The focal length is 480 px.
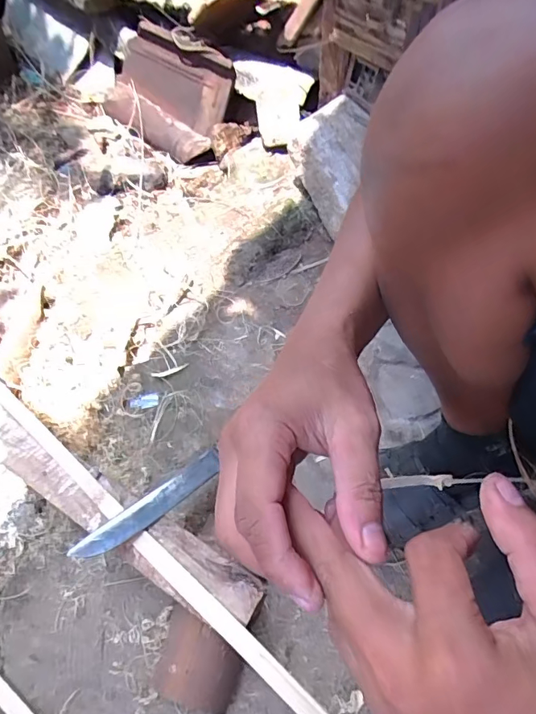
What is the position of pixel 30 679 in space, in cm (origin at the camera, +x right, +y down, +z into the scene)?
(-25.0, 33.9, 50.1)

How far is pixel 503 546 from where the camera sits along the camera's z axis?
7.67 inches

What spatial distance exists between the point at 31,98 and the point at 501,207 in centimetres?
114.7

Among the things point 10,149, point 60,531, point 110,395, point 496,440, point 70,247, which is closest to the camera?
point 496,440

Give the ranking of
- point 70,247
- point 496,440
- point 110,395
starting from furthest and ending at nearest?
point 70,247
point 110,395
point 496,440

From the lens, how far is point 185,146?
94.3cm

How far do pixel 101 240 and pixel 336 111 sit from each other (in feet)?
1.47

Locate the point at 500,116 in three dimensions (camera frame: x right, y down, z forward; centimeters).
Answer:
(8.0, -8.3, 16.4)

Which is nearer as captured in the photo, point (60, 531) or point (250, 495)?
point (250, 495)

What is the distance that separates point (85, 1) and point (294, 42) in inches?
17.58

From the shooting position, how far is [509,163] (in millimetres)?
172

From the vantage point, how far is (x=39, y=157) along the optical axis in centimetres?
94.4

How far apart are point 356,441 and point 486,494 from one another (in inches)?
2.33

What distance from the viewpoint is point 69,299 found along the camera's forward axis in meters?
0.77

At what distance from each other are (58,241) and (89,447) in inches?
16.12

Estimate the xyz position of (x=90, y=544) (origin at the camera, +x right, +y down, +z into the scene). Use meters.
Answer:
(-0.177, 0.188, 0.476)

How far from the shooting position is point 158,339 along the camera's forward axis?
716 millimetres

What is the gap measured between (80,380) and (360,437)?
55.1cm

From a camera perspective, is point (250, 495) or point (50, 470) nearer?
point (250, 495)

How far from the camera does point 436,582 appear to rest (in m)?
0.18

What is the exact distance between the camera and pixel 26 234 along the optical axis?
0.83 meters

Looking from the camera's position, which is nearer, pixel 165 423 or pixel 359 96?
pixel 165 423

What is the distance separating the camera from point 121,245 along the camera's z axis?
2.717 ft
